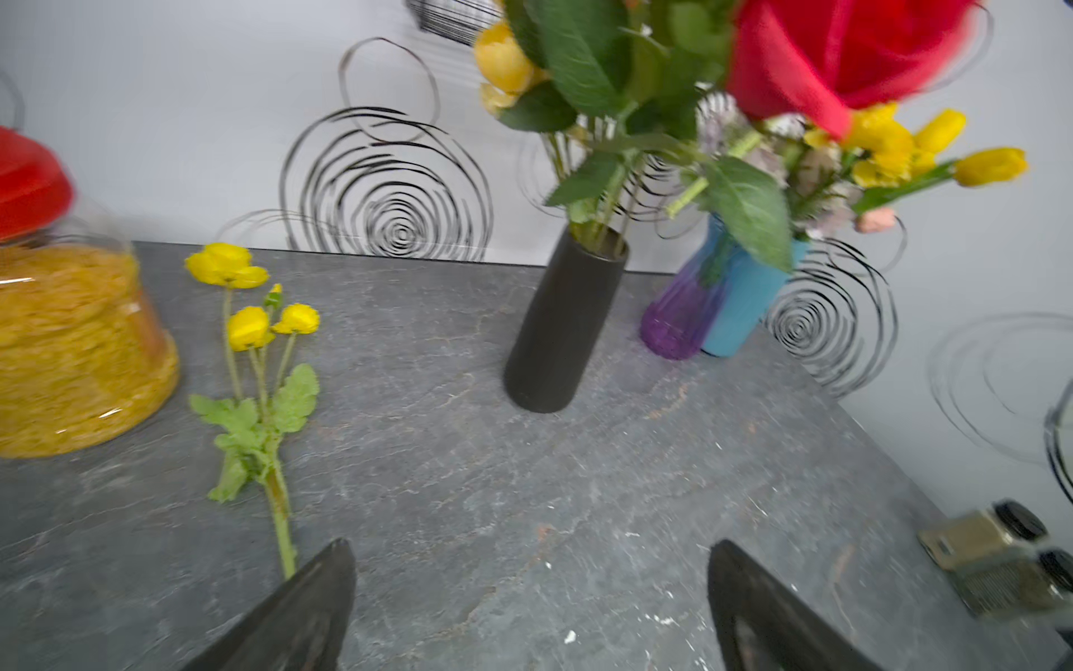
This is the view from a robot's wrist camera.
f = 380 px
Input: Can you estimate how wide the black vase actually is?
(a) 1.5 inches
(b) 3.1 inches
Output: (b)
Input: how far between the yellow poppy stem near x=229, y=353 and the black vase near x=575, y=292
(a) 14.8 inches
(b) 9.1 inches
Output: (a)
